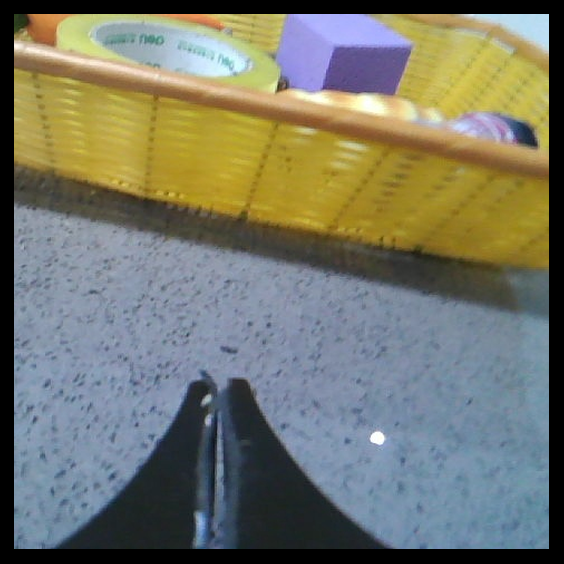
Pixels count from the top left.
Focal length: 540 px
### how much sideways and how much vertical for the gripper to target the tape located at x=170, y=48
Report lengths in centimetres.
2.5 cm left, 7.9 cm up

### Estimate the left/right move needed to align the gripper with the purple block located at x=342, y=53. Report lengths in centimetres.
7.8 cm right

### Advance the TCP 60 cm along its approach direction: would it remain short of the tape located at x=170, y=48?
no

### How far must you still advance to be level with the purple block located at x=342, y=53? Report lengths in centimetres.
25.7 cm

